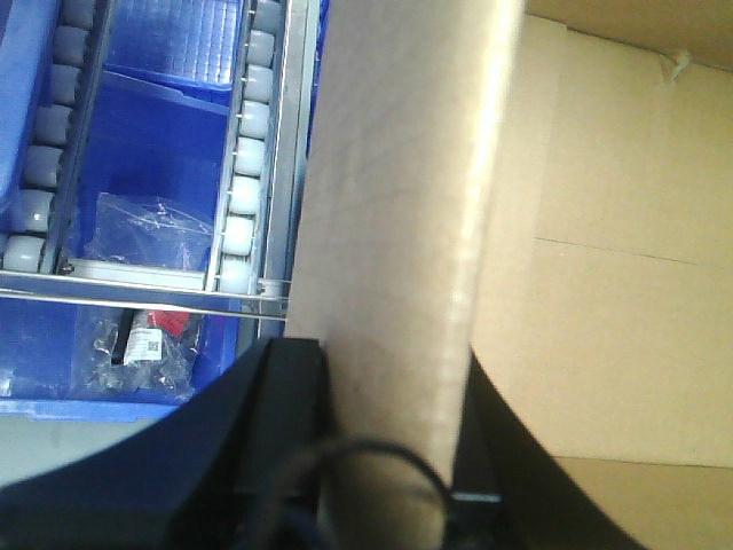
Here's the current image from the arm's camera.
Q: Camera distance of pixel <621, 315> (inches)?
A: 13.7 in
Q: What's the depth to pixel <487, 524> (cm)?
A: 7.2 cm
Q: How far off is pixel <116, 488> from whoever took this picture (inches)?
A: 2.4 in
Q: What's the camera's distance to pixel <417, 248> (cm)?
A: 8.0 cm
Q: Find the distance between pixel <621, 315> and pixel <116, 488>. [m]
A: 0.345 m
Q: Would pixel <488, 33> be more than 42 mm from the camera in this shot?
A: Yes
